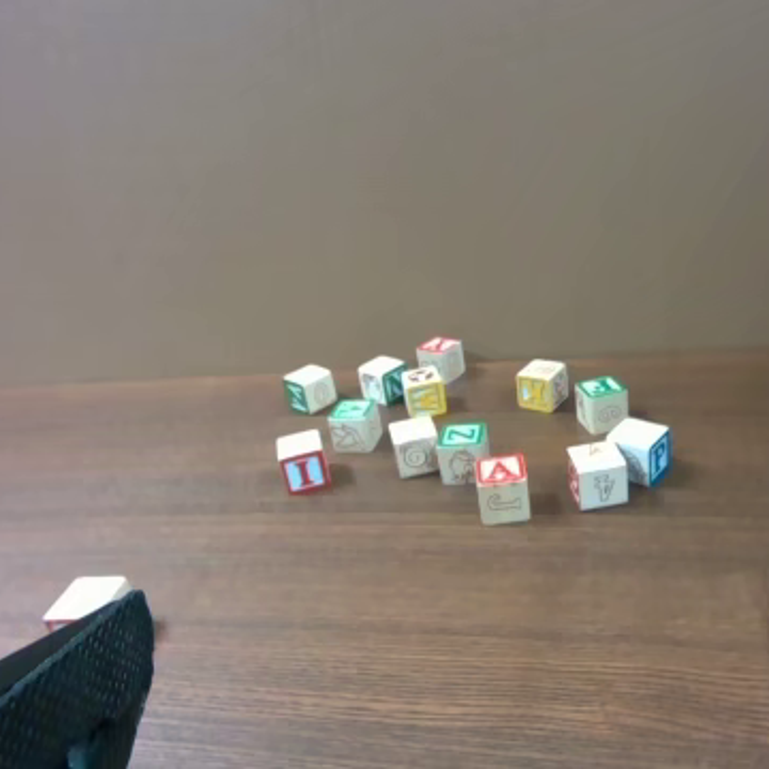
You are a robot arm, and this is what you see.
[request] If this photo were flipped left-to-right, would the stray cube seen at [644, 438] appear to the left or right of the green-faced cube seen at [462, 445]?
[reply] left
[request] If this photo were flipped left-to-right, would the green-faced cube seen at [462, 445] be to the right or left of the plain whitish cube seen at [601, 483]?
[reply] right
